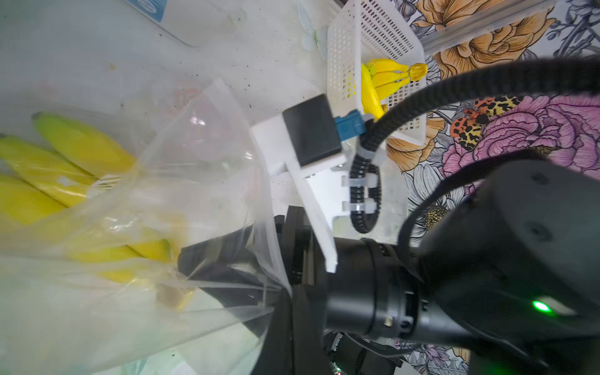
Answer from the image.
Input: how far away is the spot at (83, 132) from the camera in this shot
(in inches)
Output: Estimated at 8.0 in.
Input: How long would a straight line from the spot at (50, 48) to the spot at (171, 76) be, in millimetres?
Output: They're about 103 mm apart.
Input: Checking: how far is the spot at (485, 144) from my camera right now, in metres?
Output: Close to 0.554 m.
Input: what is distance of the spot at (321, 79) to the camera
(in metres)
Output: Estimated at 0.461 m.
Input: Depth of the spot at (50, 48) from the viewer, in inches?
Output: The depth is 7.9 in.
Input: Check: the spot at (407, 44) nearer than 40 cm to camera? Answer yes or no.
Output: no
